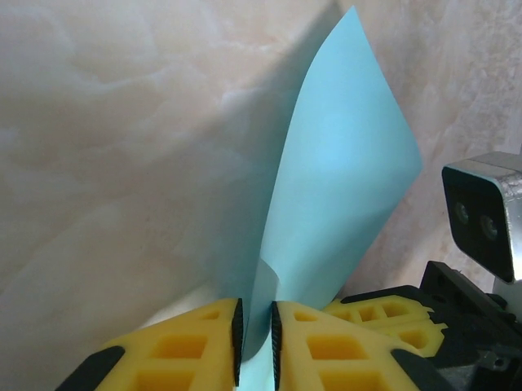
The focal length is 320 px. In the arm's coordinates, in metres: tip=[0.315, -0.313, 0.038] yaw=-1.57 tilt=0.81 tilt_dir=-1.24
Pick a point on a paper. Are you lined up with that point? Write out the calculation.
Paper: pixel (343, 180)
Spot straight below the gripper: (212, 288)
Offset right in the picture ~ 0.068 m
Offset up in the picture ~ 0.030 m
Picture right, in the arm's axes = (cos(yaw), sin(yaw)) = (cos(-1.57), sin(-1.57)) = (0.001, -1.000)
Picture up, in the arm's axes = (-sin(yaw), cos(yaw)) = (1.000, 0.001)
Move = offset right * picture right + offset up * picture up = 0.068 * (0.001, -1.000) + 0.030 * (1.000, 0.001) = (0.030, -0.068) m
Target = tip + move = (0.315, -0.313) + (0.030, -0.068) = (0.345, -0.381) m
Distance to move = sqrt(0.030**2 + (-0.068)**2) = 0.074 m
Lined up (within 0.02 m)? 0.074 >= 0.02, so no
